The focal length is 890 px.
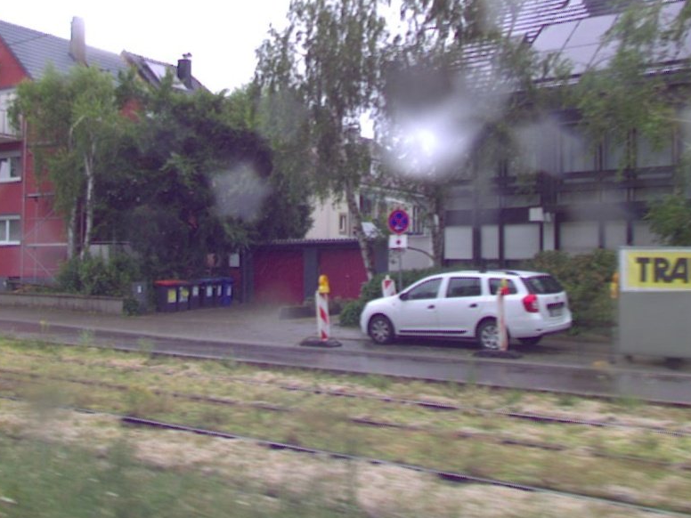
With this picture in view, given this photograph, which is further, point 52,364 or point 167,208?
point 167,208

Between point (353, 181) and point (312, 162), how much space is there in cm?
160

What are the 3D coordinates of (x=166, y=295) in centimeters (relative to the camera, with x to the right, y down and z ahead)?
(-615, 123, 3005)

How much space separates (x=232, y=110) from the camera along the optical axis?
109 feet

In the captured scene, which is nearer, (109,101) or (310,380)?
(310,380)

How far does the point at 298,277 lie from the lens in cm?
3375

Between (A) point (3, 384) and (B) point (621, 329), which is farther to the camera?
(B) point (621, 329)

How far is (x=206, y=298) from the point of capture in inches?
1241

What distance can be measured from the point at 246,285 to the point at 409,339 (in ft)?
55.3

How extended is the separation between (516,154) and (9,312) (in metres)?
20.5

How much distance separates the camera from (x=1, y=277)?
123ft

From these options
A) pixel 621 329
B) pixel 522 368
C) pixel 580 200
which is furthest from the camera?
pixel 580 200

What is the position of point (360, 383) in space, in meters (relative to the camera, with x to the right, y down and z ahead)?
(0.17, 1.62, 12.04)

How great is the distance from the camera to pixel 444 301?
1806cm

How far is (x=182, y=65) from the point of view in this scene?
4838cm

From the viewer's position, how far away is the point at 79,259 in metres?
36.3

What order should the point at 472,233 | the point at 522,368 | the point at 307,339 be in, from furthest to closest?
the point at 472,233, the point at 307,339, the point at 522,368

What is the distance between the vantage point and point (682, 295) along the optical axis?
15049mm

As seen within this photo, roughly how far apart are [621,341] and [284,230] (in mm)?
19962

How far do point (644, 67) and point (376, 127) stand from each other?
6.06 meters

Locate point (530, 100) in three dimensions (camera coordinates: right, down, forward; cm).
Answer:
(441, -374, 2180)

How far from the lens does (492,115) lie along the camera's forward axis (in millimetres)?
20795

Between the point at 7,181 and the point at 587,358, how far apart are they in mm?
28786
